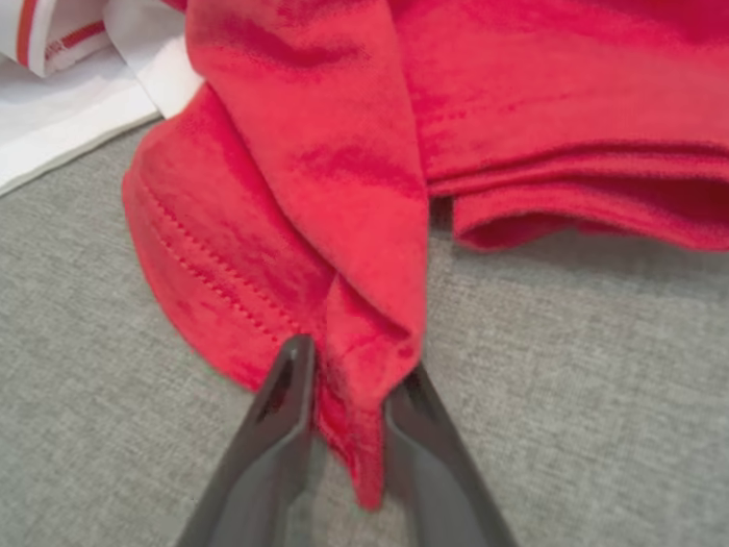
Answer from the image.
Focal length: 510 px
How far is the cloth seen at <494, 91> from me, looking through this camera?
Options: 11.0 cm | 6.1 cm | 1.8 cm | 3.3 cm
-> 11.0 cm
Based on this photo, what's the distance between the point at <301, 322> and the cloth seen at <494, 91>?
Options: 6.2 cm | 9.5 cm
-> 6.2 cm
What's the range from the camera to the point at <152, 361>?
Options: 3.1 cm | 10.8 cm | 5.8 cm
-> 10.8 cm
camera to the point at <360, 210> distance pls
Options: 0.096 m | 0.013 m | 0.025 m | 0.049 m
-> 0.096 m
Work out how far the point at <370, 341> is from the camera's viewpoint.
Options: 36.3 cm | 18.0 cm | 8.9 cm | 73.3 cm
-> 8.9 cm
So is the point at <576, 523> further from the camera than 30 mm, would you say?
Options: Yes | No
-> Yes
